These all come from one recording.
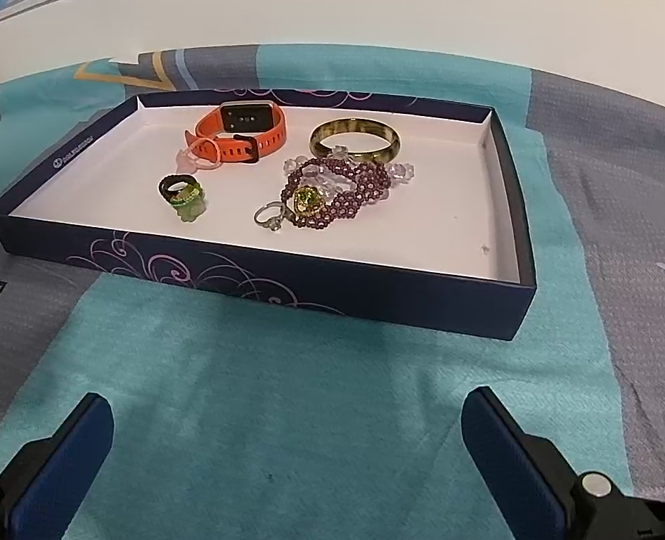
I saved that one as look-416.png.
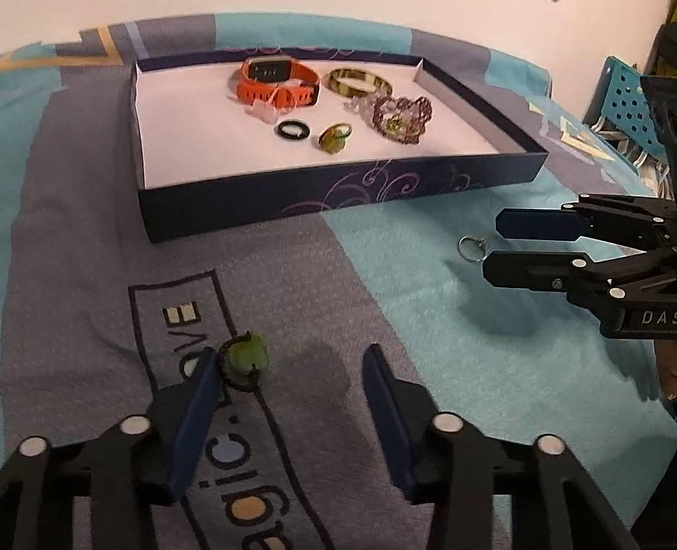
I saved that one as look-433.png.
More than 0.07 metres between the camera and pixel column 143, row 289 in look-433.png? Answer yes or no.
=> Yes.
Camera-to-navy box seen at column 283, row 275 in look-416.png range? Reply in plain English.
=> Its depth is about 0.173 metres.
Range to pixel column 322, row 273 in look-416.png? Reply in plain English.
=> Close to 0.167 metres.
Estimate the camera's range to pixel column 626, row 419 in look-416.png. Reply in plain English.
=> Somewhere near 0.138 metres.
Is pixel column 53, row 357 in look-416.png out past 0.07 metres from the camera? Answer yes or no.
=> Yes.
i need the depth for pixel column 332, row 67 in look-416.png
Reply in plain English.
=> Around 0.364 metres.
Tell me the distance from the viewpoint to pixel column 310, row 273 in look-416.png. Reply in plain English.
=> Its depth is about 0.169 metres.
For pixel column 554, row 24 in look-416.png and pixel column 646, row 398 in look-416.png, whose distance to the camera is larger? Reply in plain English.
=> Probably pixel column 554, row 24 in look-416.png.
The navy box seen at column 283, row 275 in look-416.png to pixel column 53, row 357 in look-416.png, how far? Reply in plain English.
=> 0.114 metres
